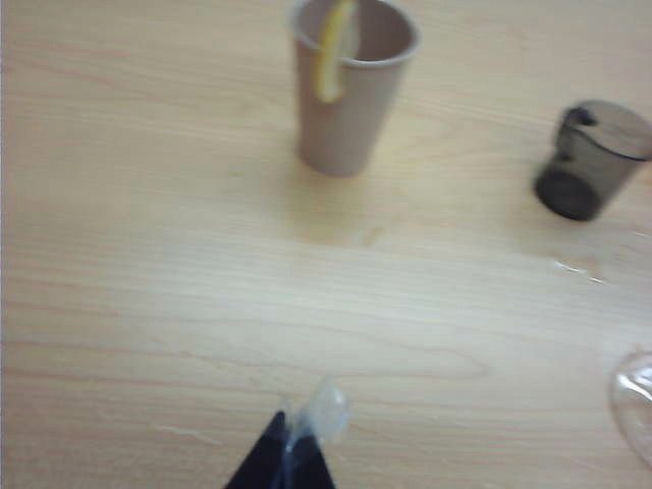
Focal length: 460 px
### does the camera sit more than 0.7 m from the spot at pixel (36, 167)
No.

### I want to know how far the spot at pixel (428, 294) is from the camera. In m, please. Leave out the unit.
0.268

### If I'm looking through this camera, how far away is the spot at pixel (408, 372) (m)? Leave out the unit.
0.237

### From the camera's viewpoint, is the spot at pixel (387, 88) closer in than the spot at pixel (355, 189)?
Yes.

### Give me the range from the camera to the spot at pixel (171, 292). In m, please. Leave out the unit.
0.244

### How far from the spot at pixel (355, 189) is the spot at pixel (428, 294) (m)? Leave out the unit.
0.089

